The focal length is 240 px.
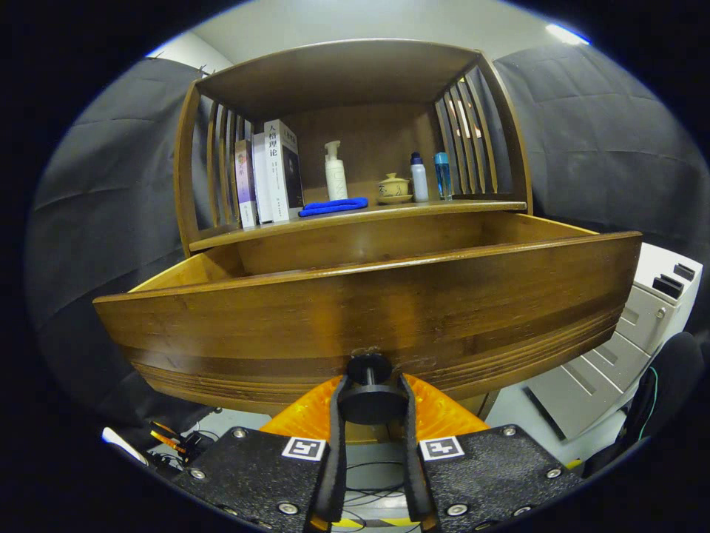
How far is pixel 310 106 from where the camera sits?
527 millimetres

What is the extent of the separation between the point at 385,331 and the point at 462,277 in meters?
0.059

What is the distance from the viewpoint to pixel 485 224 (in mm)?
404

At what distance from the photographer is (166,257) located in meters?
0.790

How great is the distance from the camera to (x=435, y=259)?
0.421 ft

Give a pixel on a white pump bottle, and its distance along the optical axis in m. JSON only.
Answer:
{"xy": [334, 171], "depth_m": 0.514}

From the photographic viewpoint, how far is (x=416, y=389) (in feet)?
0.388

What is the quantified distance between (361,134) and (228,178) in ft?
1.226

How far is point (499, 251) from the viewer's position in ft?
0.414

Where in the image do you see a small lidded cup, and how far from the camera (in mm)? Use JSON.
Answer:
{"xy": [394, 188], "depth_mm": 513}

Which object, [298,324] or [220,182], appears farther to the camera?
[220,182]

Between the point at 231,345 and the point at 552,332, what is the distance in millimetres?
252

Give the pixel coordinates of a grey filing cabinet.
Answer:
[633,326]

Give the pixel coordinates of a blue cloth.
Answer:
(333,206)

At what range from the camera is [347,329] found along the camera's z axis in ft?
0.464

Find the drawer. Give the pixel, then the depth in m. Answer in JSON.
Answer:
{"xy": [367, 318], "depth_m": 0.139}

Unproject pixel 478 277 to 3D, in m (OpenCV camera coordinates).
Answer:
(0.073, 0.007, 0.131)

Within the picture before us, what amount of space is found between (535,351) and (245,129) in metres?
0.803

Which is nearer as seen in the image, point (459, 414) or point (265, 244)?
point (459, 414)

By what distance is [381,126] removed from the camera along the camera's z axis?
1.859ft

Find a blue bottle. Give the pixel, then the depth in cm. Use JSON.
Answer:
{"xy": [442, 175], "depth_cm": 52.4}

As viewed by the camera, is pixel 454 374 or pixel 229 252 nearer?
pixel 454 374

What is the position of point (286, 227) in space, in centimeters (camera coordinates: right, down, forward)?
(-9.3, -6.0, 31.5)
